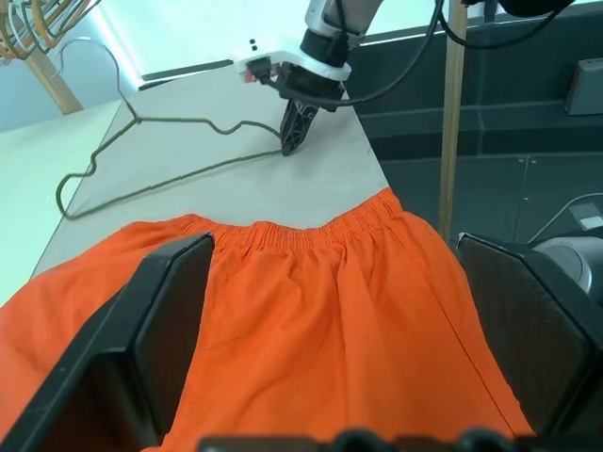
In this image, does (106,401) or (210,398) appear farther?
(210,398)

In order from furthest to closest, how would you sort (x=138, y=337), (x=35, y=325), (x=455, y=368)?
1. (x=35, y=325)
2. (x=455, y=368)
3. (x=138, y=337)

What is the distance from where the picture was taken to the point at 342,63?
1.230 ft

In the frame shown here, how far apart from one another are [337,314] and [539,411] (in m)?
0.196

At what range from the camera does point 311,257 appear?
30.2 cm

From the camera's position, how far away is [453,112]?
80.7cm

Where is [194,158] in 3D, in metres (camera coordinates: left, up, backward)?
(0.139, 0.090, -0.493)

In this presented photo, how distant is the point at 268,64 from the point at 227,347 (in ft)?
0.865

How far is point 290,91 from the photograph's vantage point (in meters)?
0.382

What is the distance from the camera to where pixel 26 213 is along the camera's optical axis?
1.642 feet

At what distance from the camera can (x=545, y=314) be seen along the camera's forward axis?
6.9 centimetres

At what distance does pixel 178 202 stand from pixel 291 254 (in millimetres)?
192

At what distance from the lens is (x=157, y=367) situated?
68 mm

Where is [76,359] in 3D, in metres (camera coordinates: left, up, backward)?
(0.036, -0.022, -0.060)

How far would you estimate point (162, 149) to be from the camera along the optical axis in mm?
529

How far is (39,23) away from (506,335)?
2.347ft

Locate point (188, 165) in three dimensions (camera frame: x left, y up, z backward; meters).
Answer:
(0.144, 0.080, -0.486)

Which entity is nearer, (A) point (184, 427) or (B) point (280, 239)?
(A) point (184, 427)

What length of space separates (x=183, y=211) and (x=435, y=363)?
30.6 centimetres

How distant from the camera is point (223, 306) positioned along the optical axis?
0.294m

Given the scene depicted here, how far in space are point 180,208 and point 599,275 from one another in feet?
1.397

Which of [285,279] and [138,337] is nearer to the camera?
[138,337]

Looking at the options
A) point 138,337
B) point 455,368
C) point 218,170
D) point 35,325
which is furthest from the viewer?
point 218,170
